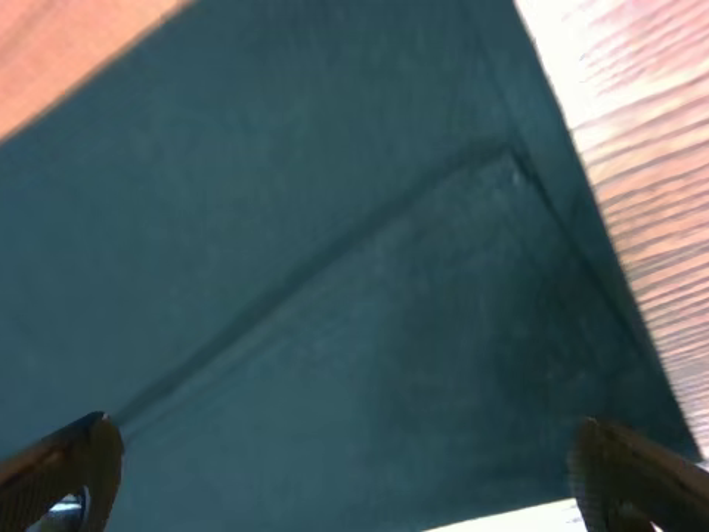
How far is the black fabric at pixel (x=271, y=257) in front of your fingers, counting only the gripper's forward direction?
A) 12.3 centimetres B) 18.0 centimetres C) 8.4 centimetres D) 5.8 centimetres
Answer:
B
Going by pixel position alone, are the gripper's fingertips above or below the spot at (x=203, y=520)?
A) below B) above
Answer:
B
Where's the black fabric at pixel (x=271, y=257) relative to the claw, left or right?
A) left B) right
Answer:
A
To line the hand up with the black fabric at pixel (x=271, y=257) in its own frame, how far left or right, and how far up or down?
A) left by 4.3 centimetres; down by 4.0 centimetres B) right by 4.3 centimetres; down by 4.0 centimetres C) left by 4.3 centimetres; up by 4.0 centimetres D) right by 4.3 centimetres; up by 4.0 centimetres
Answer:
A
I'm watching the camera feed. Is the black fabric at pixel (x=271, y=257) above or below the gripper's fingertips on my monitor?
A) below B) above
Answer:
B
